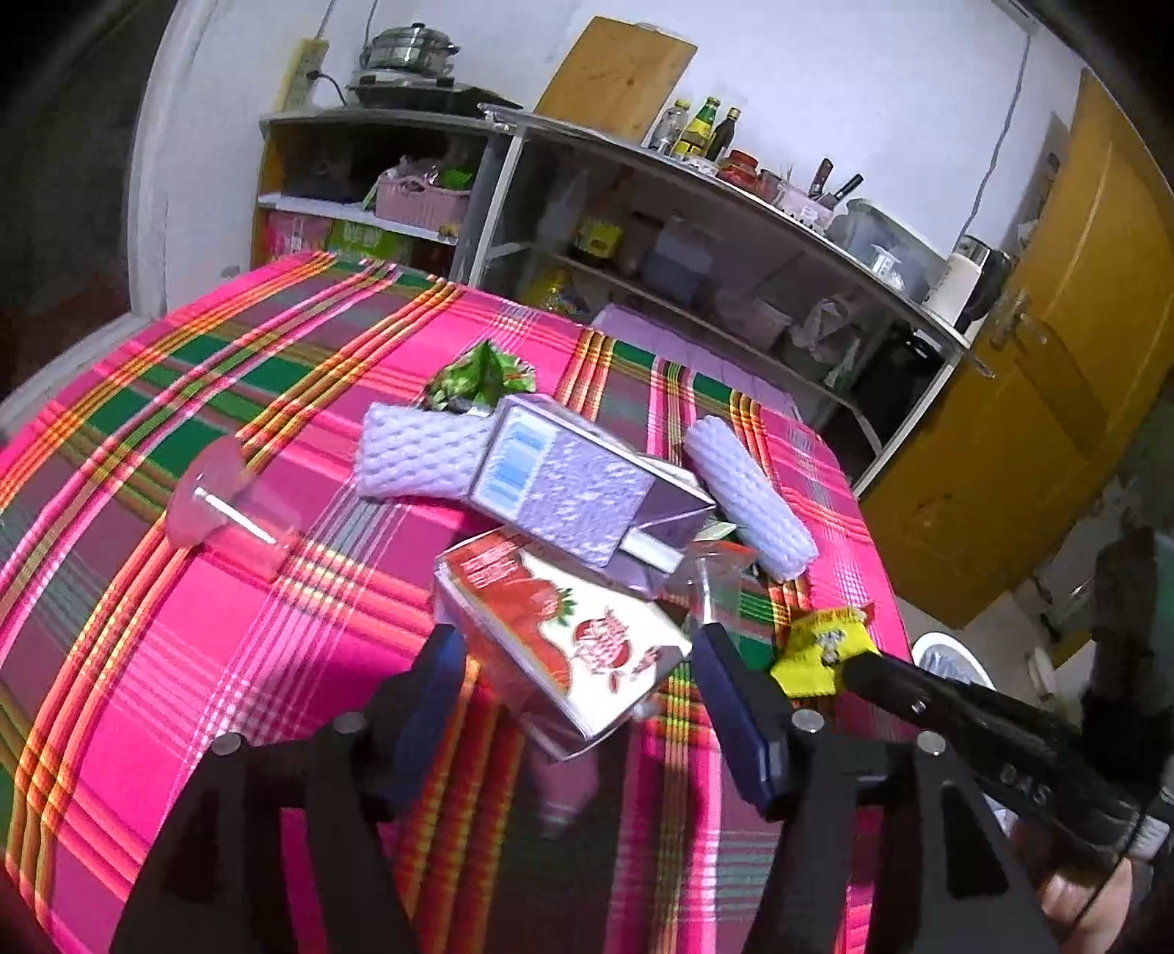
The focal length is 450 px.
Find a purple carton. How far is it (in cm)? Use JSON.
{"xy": [552, 475], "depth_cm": 13.2}
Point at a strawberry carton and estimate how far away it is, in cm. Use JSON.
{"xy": [564, 647], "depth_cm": 12.5}
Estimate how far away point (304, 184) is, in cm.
77.7
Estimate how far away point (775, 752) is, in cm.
6.9
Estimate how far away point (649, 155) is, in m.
0.61
